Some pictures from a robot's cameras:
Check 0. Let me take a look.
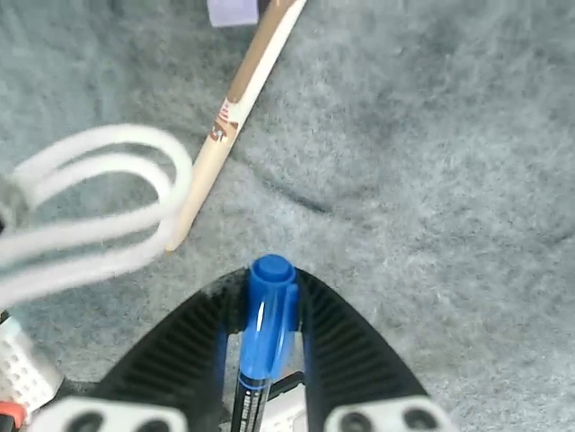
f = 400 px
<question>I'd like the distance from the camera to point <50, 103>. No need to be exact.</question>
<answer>approximately 17 centimetres</answer>
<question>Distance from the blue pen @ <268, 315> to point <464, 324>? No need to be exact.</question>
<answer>approximately 16 centimetres</answer>
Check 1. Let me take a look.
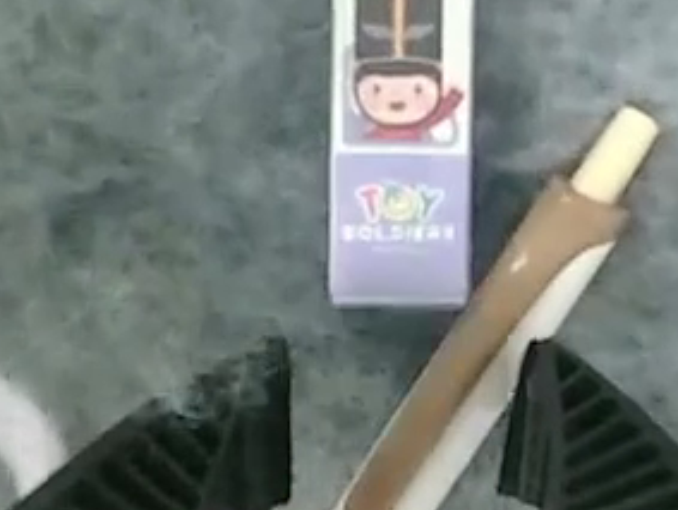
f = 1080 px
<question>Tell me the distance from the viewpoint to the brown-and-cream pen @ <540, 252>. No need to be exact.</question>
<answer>approximately 13 centimetres</answer>
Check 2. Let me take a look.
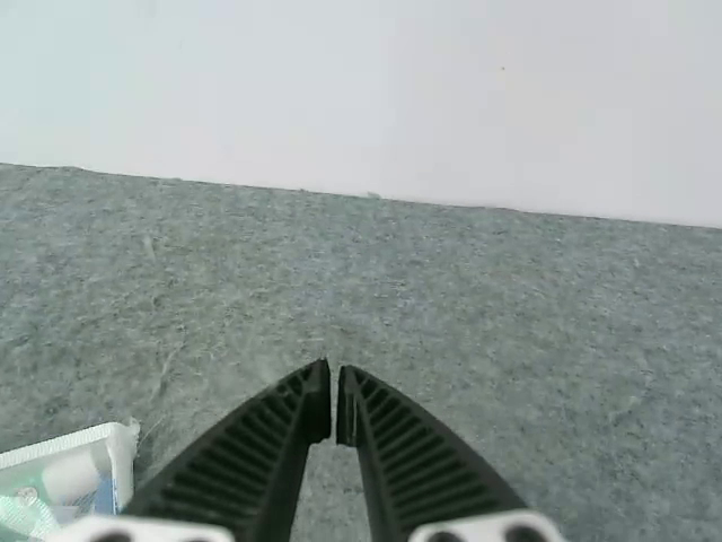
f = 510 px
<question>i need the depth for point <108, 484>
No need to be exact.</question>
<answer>approximately 27 centimetres</answer>
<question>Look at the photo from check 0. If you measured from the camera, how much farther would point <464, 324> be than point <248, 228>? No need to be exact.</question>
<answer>approximately 3 centimetres</answer>
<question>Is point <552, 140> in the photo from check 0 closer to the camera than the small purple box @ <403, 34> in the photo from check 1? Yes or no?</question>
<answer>no</answer>
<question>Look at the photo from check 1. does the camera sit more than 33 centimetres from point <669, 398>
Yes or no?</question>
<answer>no</answer>
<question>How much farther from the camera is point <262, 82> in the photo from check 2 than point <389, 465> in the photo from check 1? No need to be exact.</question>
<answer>34 centimetres</answer>
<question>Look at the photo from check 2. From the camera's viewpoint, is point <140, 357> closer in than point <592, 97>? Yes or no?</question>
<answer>yes</answer>
